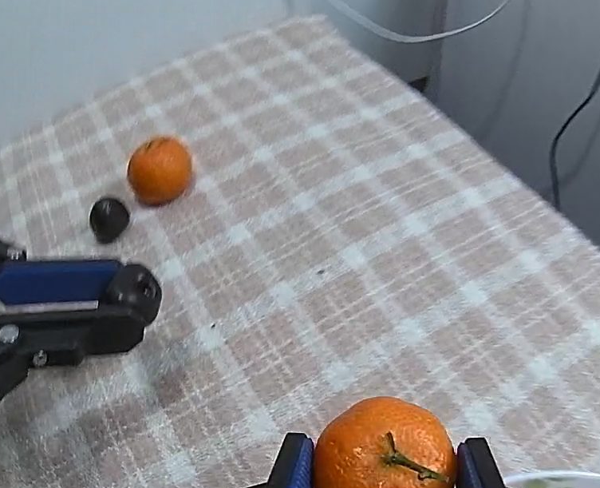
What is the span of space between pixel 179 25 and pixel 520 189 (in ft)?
0.990

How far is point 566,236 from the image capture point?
0.239m

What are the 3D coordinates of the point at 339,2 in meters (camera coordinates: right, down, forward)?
(0.030, -0.240, 0.444)

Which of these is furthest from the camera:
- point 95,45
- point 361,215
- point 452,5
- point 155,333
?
point 452,5

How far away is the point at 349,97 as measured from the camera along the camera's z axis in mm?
330

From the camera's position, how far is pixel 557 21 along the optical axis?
37.3 cm

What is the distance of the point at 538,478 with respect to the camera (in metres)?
0.134

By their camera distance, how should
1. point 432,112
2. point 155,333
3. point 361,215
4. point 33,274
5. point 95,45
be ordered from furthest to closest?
point 95,45 → point 432,112 → point 361,215 → point 155,333 → point 33,274

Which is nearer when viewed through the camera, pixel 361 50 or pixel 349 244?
pixel 349 244

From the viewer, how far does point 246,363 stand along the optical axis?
0.211 m

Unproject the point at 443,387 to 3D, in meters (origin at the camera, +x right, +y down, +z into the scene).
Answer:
(0.060, 0.060, 0.193)

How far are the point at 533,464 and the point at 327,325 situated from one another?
10.8 cm

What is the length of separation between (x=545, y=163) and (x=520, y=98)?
7.4cm

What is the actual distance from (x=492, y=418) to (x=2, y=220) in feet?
1.043

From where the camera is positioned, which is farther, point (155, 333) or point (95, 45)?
point (95, 45)

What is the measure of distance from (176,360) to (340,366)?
0.075 meters

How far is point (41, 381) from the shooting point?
0.212m

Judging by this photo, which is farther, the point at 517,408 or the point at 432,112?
the point at 432,112

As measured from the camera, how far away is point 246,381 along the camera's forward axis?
0.675ft

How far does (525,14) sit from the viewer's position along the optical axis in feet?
1.322

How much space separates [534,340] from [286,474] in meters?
0.154

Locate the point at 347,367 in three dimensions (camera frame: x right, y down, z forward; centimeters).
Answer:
(2.0, 5.3, 20.5)

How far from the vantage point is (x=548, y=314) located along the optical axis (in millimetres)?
210
